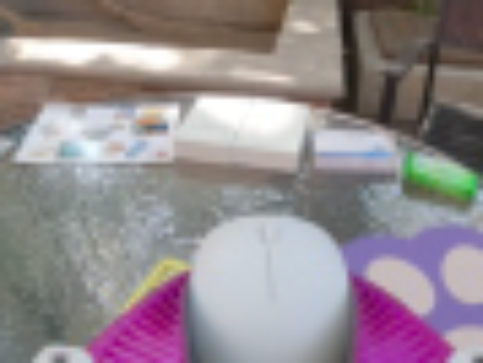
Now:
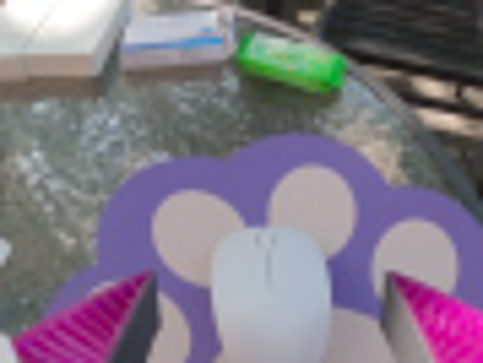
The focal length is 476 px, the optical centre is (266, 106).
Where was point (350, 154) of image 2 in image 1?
out of view
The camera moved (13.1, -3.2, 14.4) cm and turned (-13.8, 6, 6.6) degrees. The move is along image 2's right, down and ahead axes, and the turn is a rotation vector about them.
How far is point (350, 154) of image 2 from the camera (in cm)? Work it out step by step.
Same point in image 1: out of view, so can't triangulate
Depth ~ 34.5 cm
